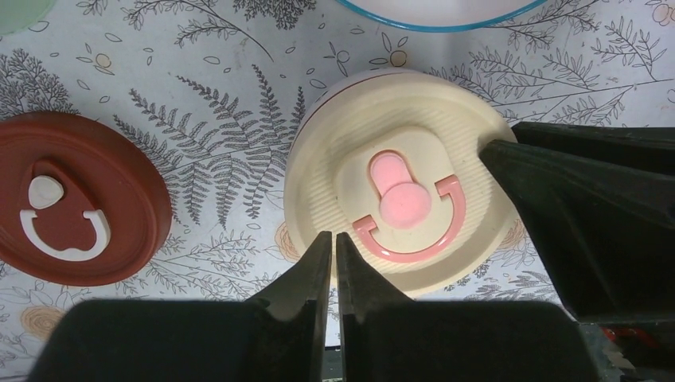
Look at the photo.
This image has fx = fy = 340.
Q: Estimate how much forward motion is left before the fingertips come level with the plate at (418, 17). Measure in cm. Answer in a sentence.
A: To be level with the plate at (418, 17), the gripper must still advance 9.4 centimetres.
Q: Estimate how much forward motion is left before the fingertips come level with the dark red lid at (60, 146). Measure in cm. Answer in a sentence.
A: To be level with the dark red lid, the gripper must still advance 6.0 centimetres.
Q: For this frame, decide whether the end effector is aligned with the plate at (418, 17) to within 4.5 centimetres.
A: nope
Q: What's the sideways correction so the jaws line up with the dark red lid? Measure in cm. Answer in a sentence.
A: Measured sideways from the fingers, the position of the dark red lid is 15.4 centimetres left.
